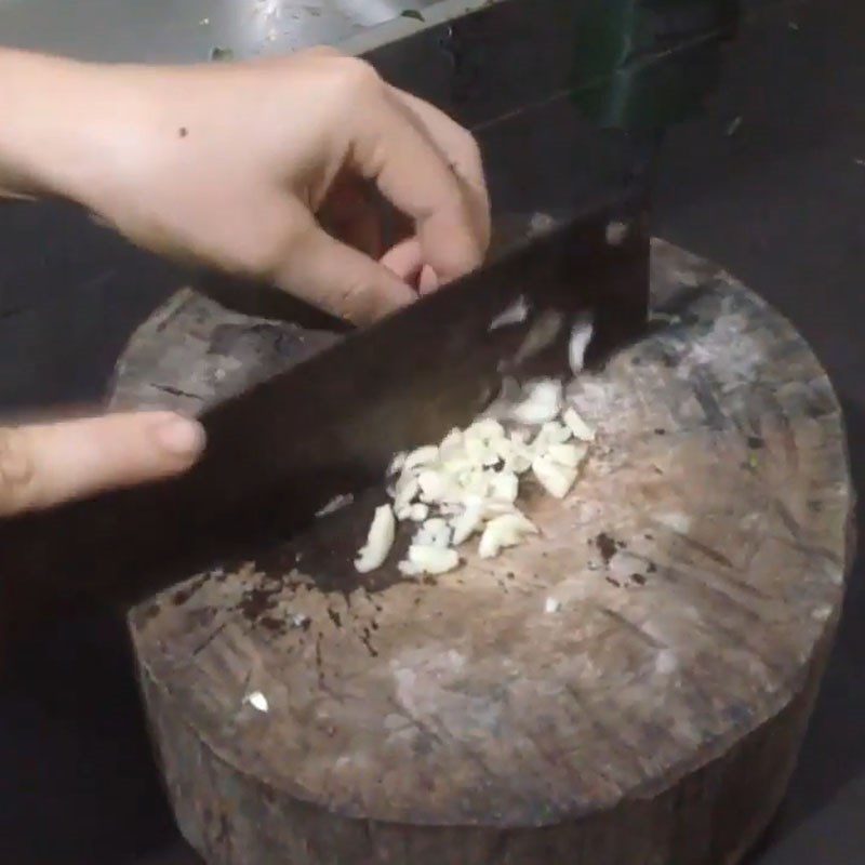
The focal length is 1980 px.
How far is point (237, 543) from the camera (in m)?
0.679
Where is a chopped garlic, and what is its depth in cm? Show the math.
Location: (377, 541)
Edge pixels: (364, 573), (389, 505)
Apparent span = √((389 − 364)² + (573 − 505)²) = 72 px
Physical span ≈ 2.5 cm
Depth = focal length × physical span ÷ apparent span = 1980 × 2.5 ÷ 72 = 68.8 cm
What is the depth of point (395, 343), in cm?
67.4
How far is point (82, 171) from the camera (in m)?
0.683
